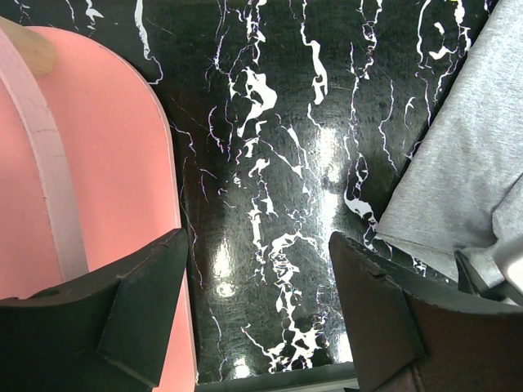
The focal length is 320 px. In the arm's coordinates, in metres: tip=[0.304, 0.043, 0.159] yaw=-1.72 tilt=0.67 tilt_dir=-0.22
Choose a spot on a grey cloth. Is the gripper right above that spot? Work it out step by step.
Grey cloth: at (456, 200)
Spot straight below the gripper: (251, 188)
Gap right in the image ≈ 0.198 m
Gap up in the image ≈ -0.011 m
Image right, in the arm's axes = (cos(yaw), sin(yaw)) = (cos(-1.72), sin(-1.72)) = (-0.149, -0.989)
Image up, in the arm's axes = (-sin(yaw), cos(yaw)) = (0.989, -0.149)
Move = gap right · image right + gap up · image up = 0.198 · (-0.149, -0.989) + (-0.011) · (0.989, -0.149) = (-0.040, -0.194) m
New position = tip + move = (0.304, 0.043) + (-0.040, -0.194) = (0.264, -0.151) m
Distance to move = √((-0.040)² + (-0.194)²) = 0.198 m
Lined up (within 0.02 m)? 0.198 ≥ 0.02, so no
